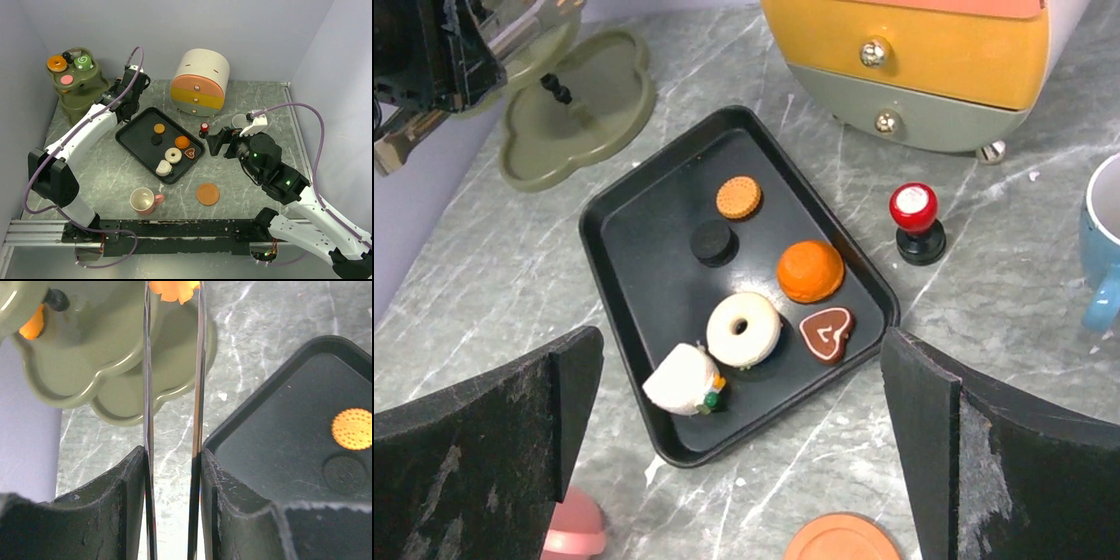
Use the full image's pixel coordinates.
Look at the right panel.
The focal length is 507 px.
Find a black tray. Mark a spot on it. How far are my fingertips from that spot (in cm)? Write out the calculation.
Where the fingertips would meet: at (739, 341), depth ≈ 14.9 cm
Black tray: at (641, 257), depth ≈ 56.1 cm
Forward = object depth - fingertip depth = 56.1 - 14.9 = 41.2 cm
Right of the fingertips ≈ -12.5 cm
Down from the fingertips ≈ -4.1 cm
Distance = √(forward² + right² + down²) = √(41.2² + (-12.5)² + (-4.1)²) = 43.2 cm
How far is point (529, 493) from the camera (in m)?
0.10
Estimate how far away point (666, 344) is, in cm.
49.9
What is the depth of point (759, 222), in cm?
52.1
